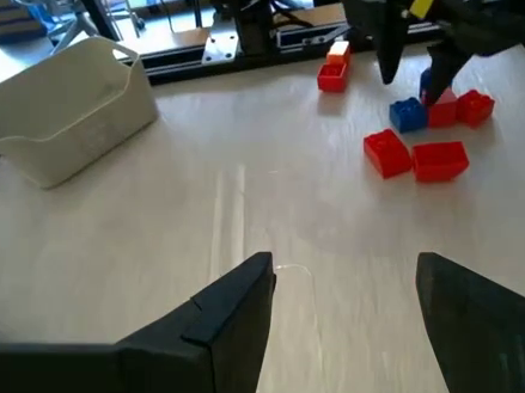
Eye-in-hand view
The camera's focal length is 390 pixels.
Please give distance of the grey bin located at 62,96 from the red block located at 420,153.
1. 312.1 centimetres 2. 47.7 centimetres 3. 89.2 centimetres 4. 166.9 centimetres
2
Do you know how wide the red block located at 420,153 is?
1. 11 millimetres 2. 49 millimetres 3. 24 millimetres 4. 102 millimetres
2
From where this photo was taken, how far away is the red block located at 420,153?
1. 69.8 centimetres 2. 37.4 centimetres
2
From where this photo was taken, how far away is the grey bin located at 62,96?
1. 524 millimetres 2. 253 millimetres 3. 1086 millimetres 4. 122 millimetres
1
